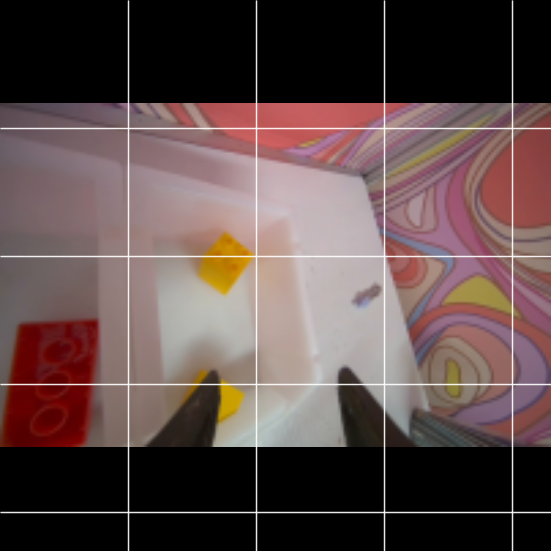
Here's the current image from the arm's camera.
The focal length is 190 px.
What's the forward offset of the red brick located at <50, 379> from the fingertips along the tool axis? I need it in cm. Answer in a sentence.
The approach depth from the fingertips to the red brick located at <50, 379> is about 0.6 cm.
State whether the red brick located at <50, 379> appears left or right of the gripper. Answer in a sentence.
To grasp the red brick located at <50, 379>, the jaws have to slide left.
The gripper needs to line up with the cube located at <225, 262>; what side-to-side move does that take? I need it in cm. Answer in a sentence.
Lining my fingers up with the cube located at <225, 262> takes a sideways move of 4.4 cm left.
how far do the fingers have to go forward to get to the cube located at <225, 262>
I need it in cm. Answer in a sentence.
Moving straight along its axis, the tool tip reaches the level of the cube located at <225, 262> after 8.8 cm.
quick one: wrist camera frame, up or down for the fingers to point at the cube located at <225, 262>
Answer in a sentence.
In the camera picture, the jaws need to travel toward the cube located at <225, 262> by going up.
